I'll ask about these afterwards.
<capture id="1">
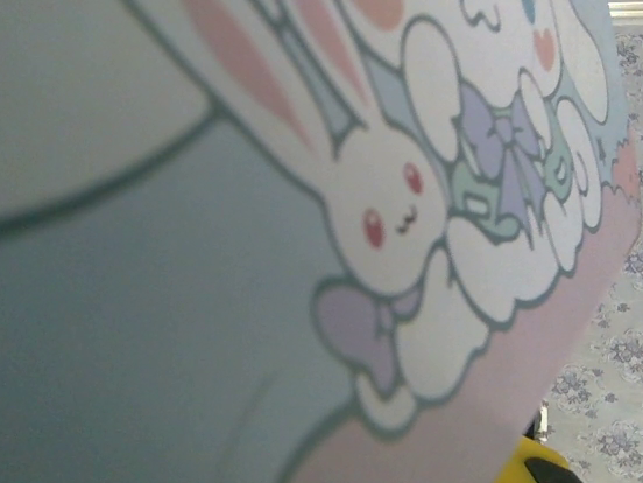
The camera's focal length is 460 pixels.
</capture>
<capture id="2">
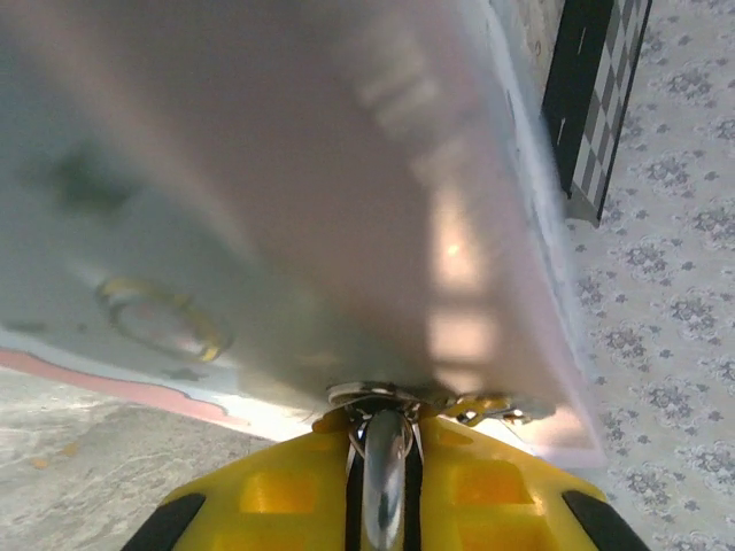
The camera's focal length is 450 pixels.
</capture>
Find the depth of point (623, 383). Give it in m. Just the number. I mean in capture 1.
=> 0.564
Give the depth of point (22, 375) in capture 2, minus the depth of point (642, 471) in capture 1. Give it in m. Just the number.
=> -0.427
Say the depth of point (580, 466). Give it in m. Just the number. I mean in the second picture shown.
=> 0.612
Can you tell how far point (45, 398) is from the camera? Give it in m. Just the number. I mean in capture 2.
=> 0.122
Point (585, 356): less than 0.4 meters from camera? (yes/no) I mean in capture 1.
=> No
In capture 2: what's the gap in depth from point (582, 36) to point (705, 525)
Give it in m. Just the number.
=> 0.155
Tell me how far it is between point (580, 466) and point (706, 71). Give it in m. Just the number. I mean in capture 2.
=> 0.543
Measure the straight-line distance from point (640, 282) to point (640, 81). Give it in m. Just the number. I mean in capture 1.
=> 0.278
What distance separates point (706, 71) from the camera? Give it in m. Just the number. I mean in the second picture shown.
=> 0.570
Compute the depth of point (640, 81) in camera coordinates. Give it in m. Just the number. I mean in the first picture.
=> 0.611
